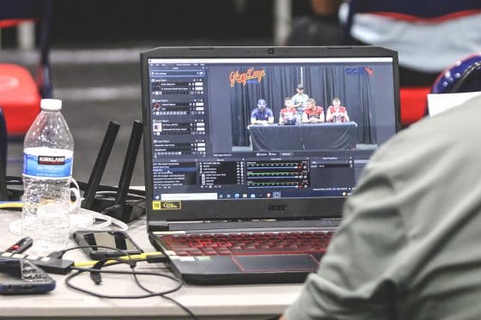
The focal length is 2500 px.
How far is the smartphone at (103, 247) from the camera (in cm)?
324.4
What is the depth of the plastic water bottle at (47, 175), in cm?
329.9
